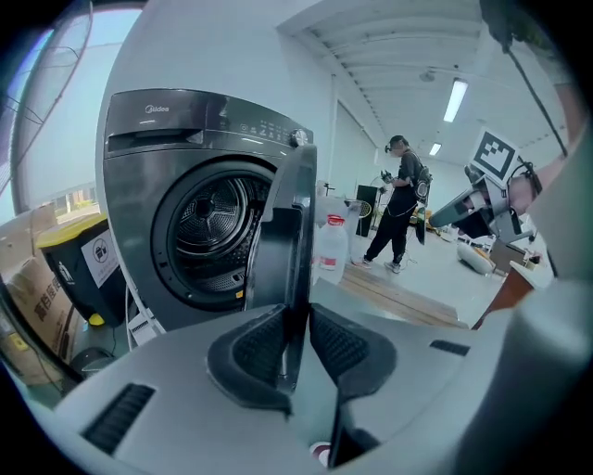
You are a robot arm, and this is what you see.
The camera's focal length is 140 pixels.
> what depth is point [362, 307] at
73.4 cm
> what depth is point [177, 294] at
28.2 cm
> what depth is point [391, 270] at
165.3 cm
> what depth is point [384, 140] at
377.0 cm
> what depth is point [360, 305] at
74.8 cm
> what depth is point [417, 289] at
126.5 cm
